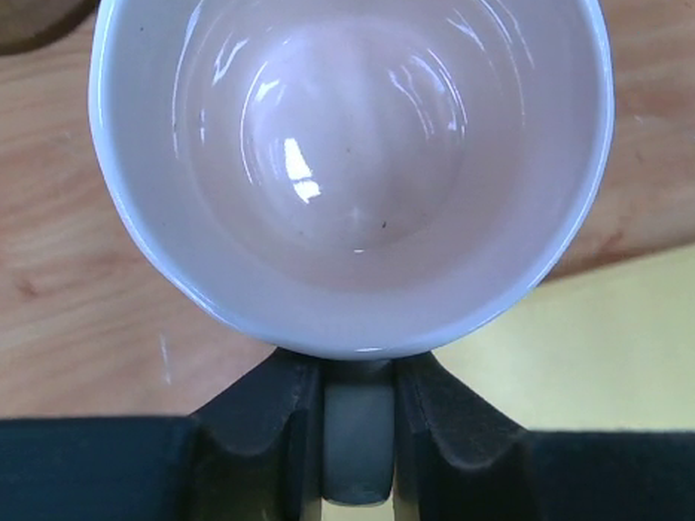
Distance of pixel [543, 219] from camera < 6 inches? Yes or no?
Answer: Yes.
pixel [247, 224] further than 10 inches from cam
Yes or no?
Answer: No.
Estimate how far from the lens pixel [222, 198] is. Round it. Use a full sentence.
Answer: As far as I can tell, pixel [222, 198] is 5 inches from the camera.
